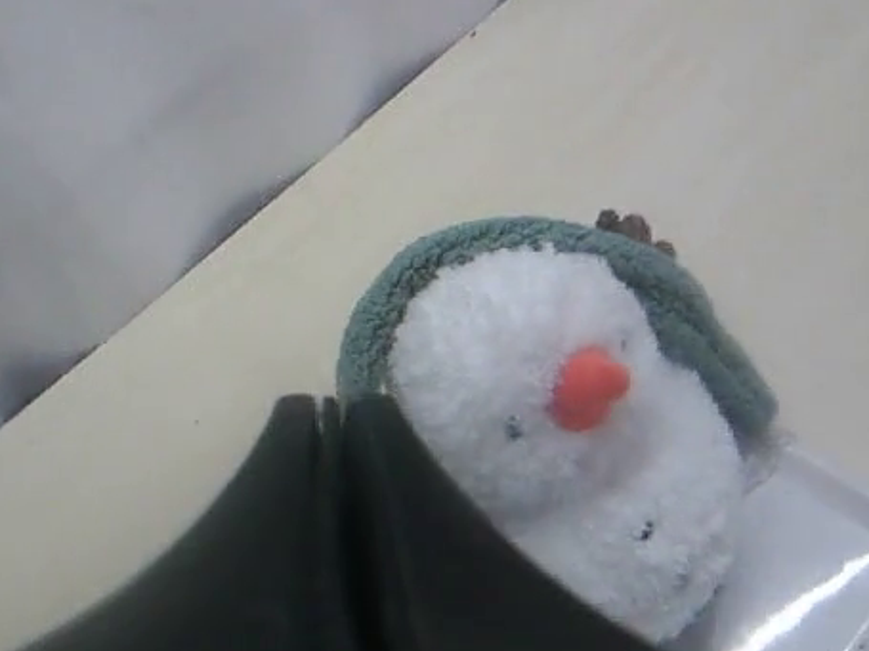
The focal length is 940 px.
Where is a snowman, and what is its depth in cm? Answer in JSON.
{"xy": [572, 413], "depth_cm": 33.2}
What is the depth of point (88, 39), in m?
0.573
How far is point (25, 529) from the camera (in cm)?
56.3
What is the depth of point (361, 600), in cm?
8.8
